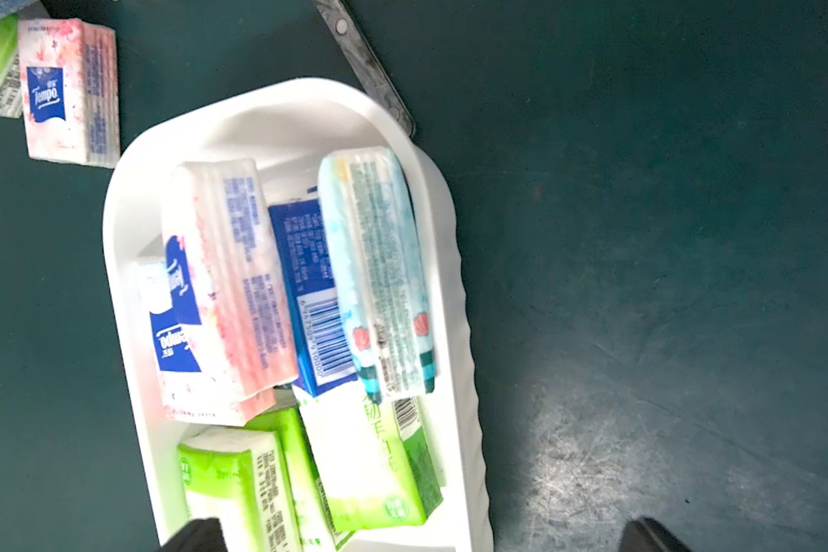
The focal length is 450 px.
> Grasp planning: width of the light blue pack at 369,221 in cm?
About 2.8 cm, judging by the image.
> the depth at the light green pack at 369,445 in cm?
20.5 cm from the camera.
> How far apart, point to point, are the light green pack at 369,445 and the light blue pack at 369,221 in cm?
roughly 10.9 cm
